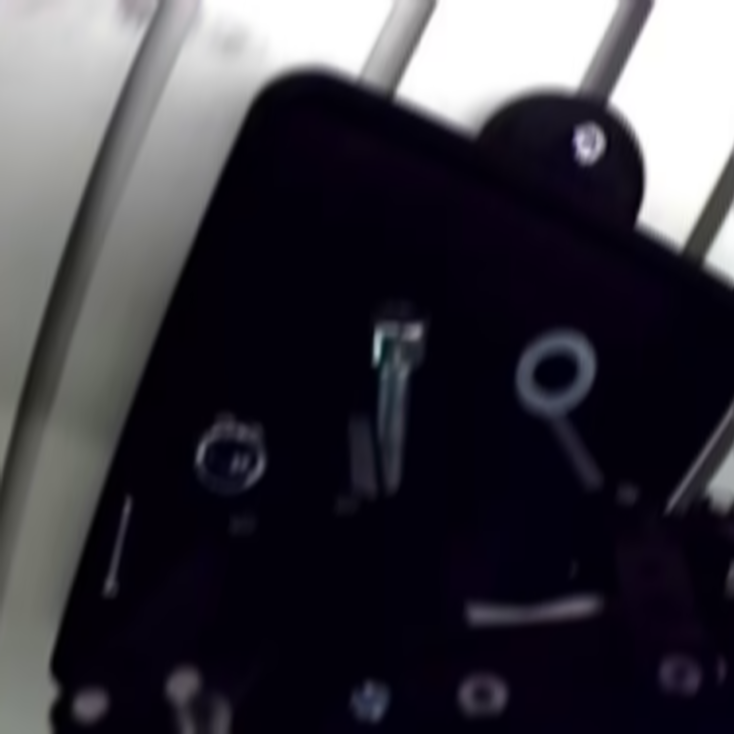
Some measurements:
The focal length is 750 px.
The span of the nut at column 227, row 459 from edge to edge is 1.8 cm.
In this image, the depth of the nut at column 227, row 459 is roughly 19.0 cm.
